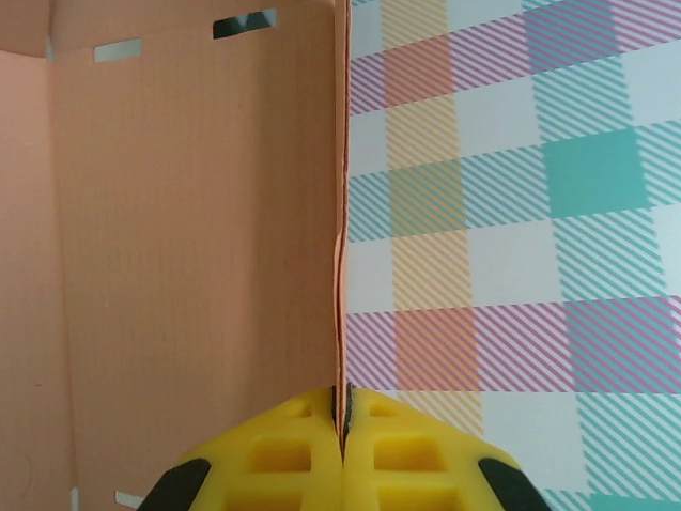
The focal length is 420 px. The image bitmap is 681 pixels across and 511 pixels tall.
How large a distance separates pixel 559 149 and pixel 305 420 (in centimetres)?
47.0

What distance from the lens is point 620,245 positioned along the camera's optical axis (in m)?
0.411

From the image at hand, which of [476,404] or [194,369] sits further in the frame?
[476,404]

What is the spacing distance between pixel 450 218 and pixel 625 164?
0.591 feet

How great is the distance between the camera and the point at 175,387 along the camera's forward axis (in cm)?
12.8

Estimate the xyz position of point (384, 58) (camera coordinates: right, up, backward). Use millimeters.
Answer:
(58, 263, -560)

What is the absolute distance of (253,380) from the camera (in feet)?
0.393

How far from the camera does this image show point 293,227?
116 mm

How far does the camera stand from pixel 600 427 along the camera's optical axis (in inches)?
15.19

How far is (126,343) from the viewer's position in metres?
0.133

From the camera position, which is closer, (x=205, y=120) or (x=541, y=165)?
(x=205, y=120)

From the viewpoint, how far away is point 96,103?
5.21 inches

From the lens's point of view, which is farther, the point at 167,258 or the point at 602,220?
the point at 602,220

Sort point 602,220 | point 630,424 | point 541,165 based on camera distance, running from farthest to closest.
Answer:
1. point 541,165
2. point 602,220
3. point 630,424

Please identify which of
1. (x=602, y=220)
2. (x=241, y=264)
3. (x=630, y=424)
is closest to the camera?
(x=241, y=264)

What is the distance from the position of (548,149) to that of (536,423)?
285 mm

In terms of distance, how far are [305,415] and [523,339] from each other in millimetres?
400

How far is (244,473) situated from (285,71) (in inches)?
3.86

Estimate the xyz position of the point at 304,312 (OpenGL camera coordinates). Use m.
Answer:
(-0.010, -0.016, -0.115)

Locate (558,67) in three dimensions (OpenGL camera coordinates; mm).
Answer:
(245, 211, -471)

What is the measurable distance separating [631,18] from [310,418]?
1.872 feet

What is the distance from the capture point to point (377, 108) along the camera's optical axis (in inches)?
21.49

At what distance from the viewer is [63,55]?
0.136 m
